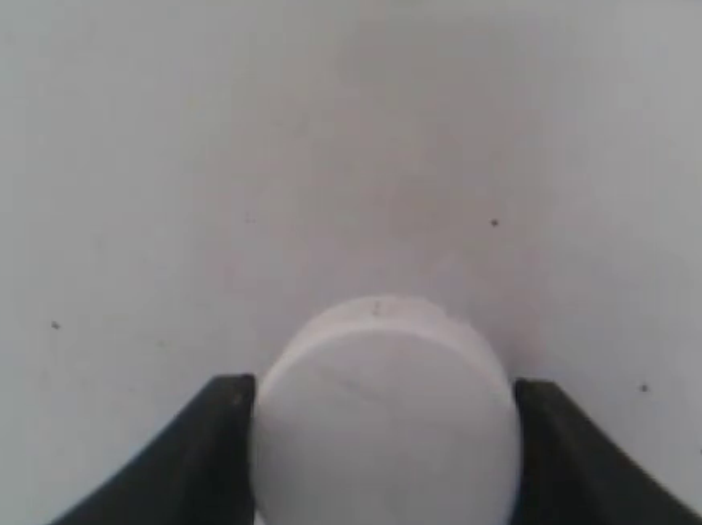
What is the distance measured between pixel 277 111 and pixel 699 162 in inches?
2.61

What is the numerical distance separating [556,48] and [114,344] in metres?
0.090

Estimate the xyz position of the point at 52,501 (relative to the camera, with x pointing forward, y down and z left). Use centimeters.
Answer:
(15.5, 4.5, 5.6)

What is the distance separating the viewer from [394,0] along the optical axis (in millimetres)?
119

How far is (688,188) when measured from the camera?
0.121m

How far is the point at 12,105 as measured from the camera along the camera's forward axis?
0.439 ft

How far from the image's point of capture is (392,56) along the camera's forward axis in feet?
0.399

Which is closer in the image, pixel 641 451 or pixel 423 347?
pixel 423 347

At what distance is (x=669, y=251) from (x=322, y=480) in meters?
0.069

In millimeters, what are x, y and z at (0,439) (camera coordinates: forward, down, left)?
(153, 33, 65)

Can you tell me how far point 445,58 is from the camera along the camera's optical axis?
0.395ft

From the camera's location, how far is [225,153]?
0.130 m

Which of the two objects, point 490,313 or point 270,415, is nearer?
point 270,415

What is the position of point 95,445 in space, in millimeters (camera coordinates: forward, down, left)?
(149, 33, 46)

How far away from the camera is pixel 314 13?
0.122 m

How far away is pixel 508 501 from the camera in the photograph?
107 mm

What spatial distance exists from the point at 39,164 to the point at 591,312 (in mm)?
95

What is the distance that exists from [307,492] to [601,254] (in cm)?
6.5

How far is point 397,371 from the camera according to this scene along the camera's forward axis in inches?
4.18

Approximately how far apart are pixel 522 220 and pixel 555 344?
0.022 metres

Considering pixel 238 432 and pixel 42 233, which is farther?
pixel 42 233
